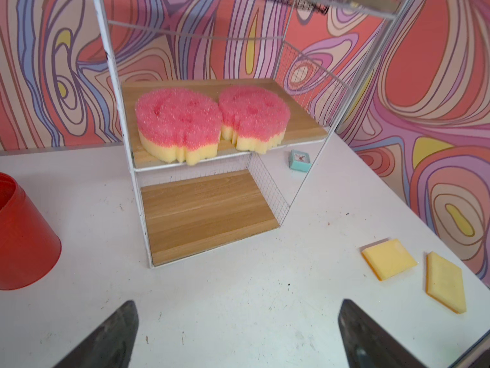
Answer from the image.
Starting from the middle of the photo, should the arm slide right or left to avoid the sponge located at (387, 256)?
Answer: left
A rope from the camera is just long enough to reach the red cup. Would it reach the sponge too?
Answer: no
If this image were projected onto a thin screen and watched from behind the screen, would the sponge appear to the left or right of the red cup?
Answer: left
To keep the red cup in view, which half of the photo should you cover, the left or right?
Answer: right
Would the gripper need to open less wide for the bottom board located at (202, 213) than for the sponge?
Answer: no
